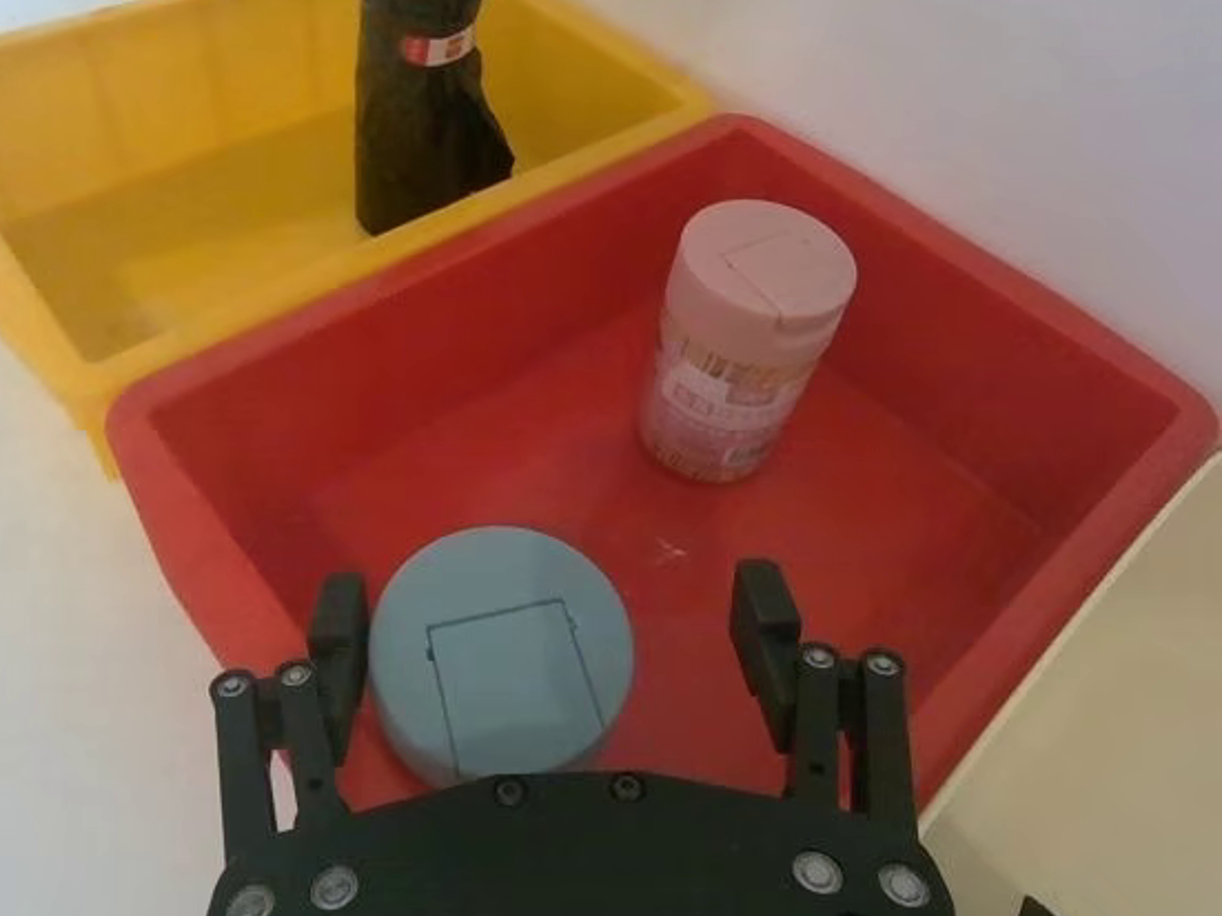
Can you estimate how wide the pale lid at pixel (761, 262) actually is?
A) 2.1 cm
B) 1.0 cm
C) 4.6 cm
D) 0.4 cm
C) 4.6 cm
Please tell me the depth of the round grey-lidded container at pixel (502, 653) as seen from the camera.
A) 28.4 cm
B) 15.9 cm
B) 15.9 cm
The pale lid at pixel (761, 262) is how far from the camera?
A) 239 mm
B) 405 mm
A) 239 mm
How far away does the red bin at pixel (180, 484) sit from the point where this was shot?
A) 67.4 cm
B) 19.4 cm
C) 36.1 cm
B) 19.4 cm
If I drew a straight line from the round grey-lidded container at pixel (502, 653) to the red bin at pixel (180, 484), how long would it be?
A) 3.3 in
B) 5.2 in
A) 3.3 in
